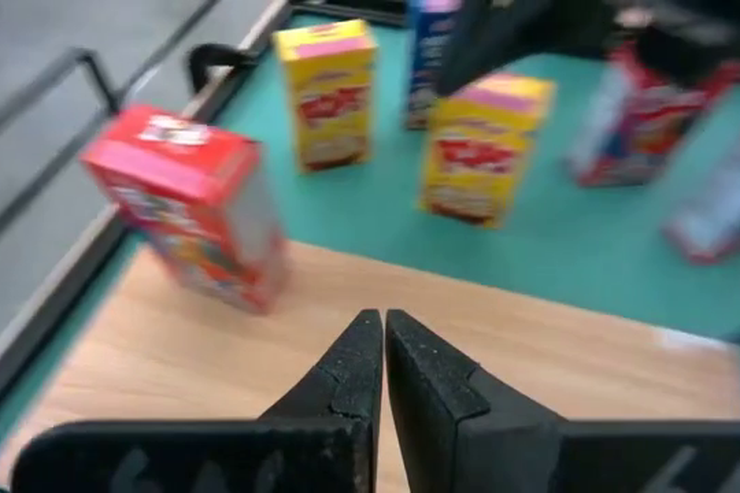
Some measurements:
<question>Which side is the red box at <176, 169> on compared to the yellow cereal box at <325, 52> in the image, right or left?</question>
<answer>left</answer>
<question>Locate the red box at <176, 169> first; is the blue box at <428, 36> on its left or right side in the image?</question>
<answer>right</answer>
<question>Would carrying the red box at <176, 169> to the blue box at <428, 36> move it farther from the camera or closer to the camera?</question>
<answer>farther</answer>
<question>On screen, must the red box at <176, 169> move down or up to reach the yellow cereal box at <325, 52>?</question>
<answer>up</answer>
